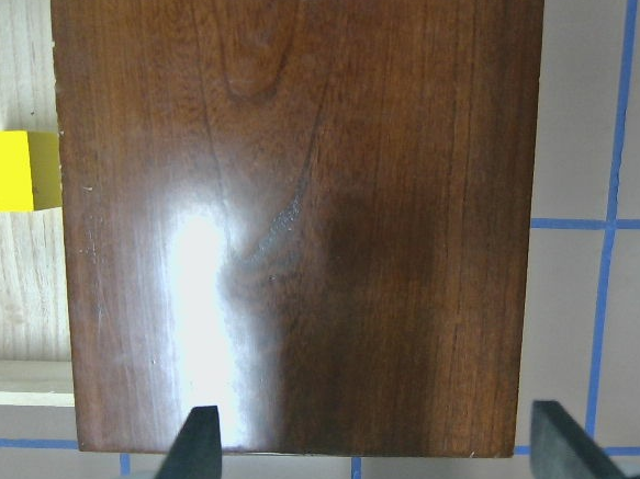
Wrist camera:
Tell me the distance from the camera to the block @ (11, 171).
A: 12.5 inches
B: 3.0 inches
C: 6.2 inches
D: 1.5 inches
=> A
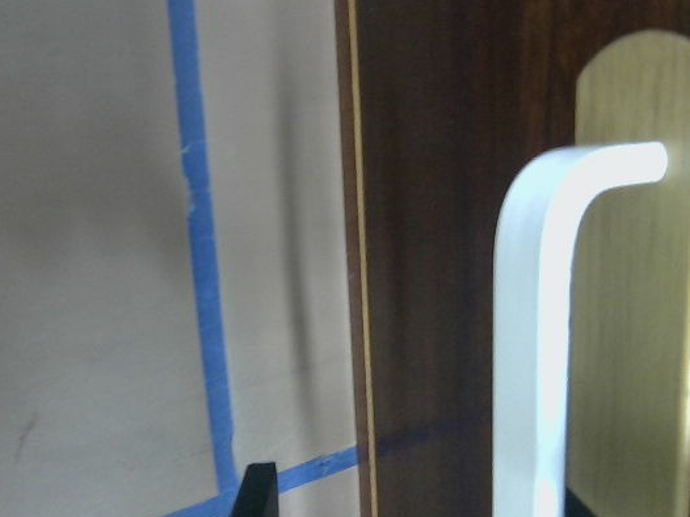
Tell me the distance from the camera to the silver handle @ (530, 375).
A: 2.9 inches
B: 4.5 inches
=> B
